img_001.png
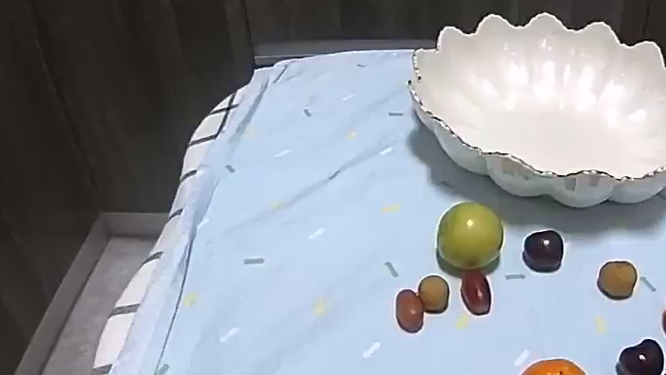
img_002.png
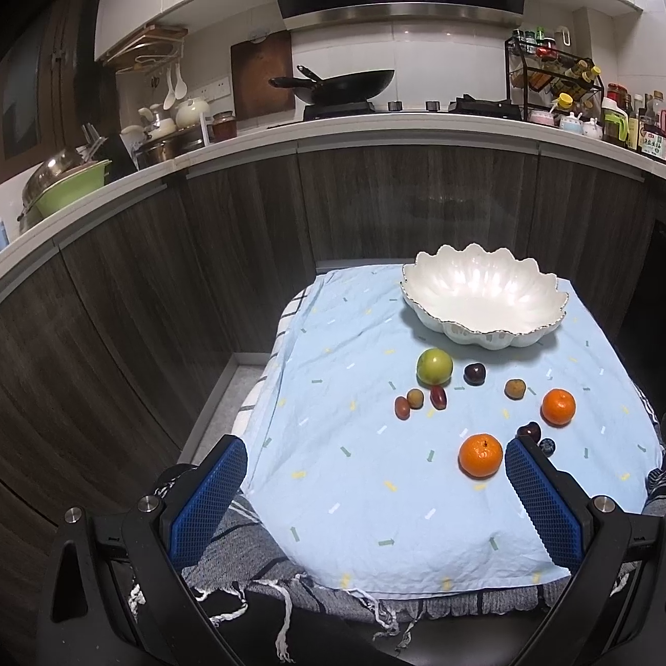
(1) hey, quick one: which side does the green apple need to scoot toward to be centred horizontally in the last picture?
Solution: left
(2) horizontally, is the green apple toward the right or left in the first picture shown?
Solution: right
